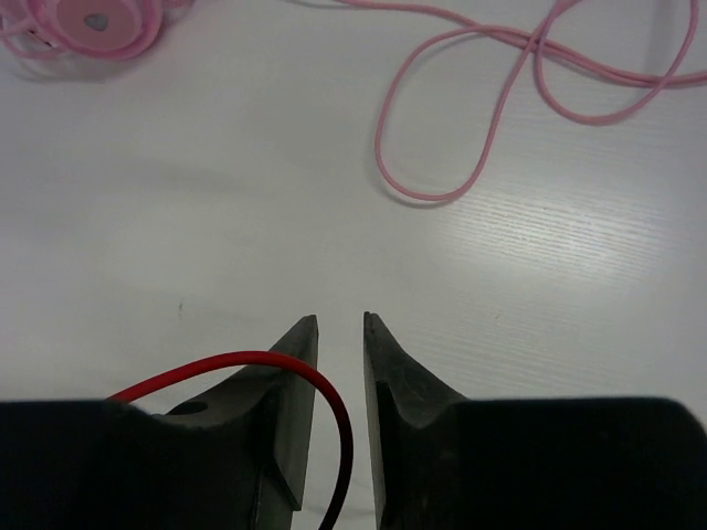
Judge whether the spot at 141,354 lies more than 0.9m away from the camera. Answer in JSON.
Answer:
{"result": false}
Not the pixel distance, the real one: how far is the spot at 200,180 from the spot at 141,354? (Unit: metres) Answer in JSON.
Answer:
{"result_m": 0.154}
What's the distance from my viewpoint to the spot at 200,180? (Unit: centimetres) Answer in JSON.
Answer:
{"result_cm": 36.8}
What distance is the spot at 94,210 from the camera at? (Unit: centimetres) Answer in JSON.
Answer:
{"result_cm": 38.5}
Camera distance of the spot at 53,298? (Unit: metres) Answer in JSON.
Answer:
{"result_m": 0.383}
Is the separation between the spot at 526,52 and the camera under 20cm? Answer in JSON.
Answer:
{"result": false}
